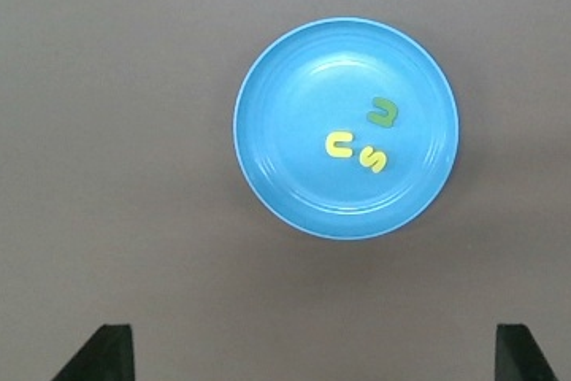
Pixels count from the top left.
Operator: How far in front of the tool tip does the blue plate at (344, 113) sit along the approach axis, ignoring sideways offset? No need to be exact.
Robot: 0.40 metres.
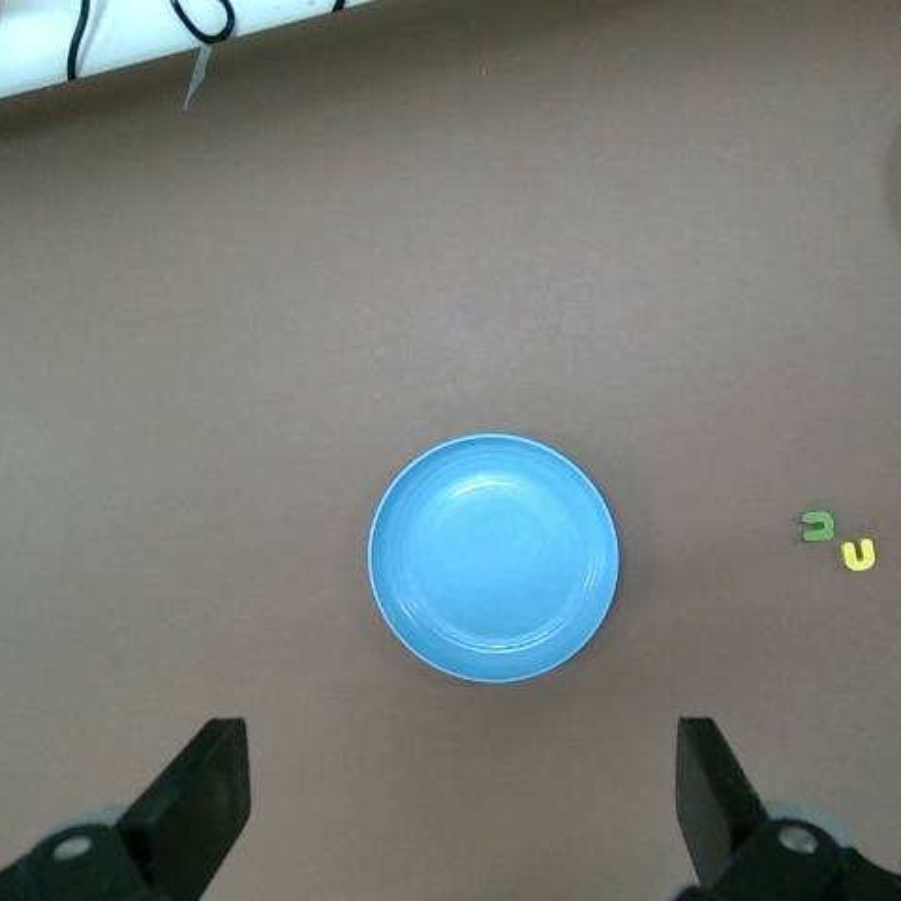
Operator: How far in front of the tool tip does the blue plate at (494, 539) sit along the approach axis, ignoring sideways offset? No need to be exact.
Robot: 0.42 metres.
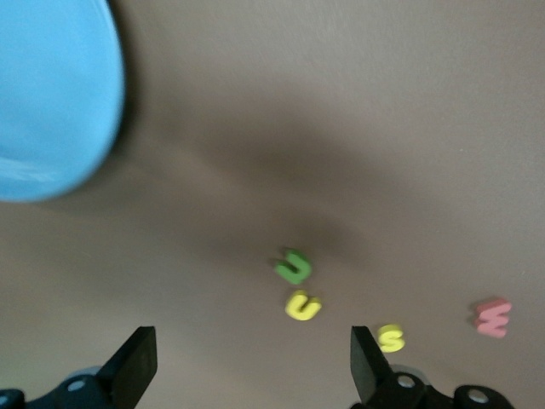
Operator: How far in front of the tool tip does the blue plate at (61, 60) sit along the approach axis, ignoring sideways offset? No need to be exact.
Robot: 0.07 metres.
